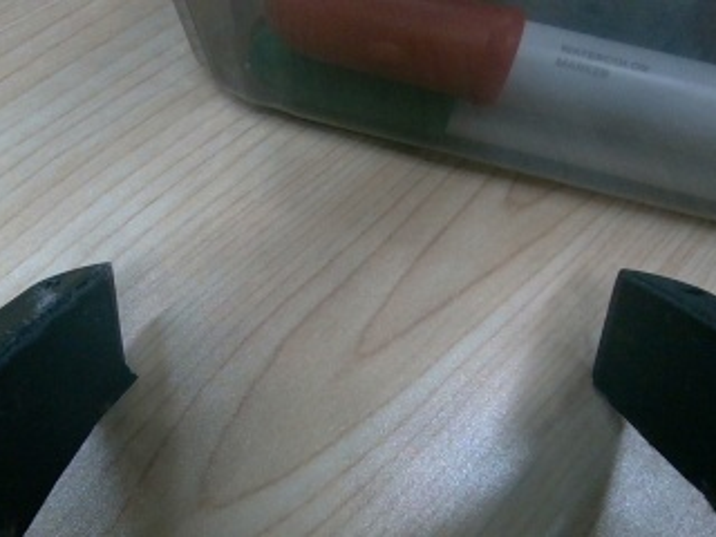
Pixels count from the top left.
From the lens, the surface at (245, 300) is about 10.3 cm away.
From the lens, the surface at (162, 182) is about 11.3 cm away.
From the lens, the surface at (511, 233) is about 11.7 cm away.
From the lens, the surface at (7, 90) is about 11.9 cm away.
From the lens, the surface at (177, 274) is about 10.4 cm away.
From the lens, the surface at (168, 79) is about 12.6 cm away.
